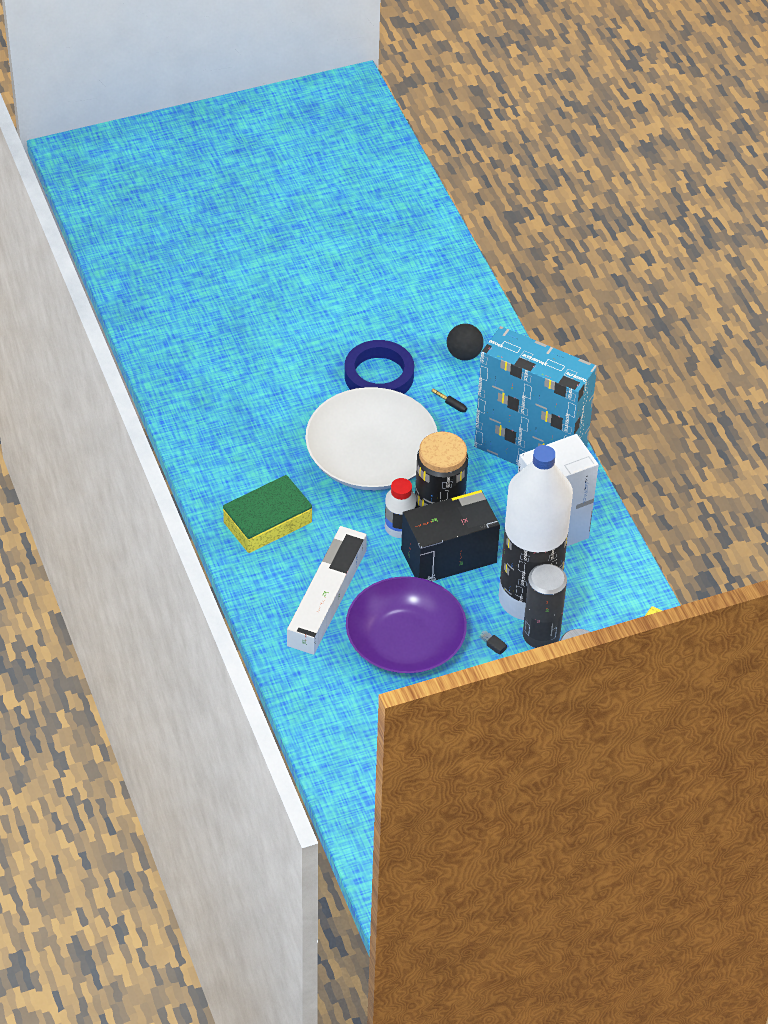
Query: At what distance from the camera does the bottle at pixel (533,526) appear in cm? Roughly is fine.
Result: 353
Query: Do you think point (287,886) or the bowl at pixel (368,437) is closer to the camera?
Result: point (287,886)
Query: Give me the depth of point (500,349). I need it in cm. Roughly is fine.
Result: 374
Query: Any idea how far the bowl at pixel (368,437) is from point (287,886) in cm? Roughly is fine.
Result: 92
Query: depth of point (603,449) relative to point (345,572), how much more
I need it in cm. Roughly is fine.
Result: 125
Query: Depth of point (428,649) from the viewer in cm? Roughly is fine.
Result: 364
Query: what is distance of point (407,557) to the camera
I need it in cm. Roughly is fine.
Result: 374
